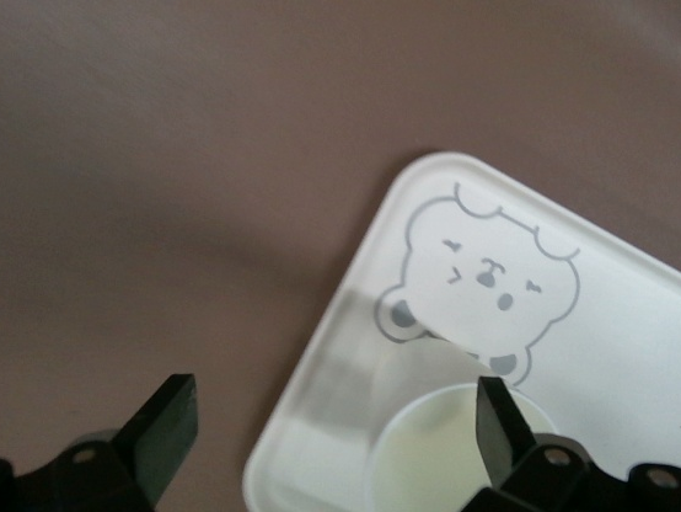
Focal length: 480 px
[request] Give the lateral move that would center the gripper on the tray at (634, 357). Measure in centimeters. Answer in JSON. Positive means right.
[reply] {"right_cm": 16.1}
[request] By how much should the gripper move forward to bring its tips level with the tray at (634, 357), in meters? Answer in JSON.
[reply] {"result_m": 0.100}
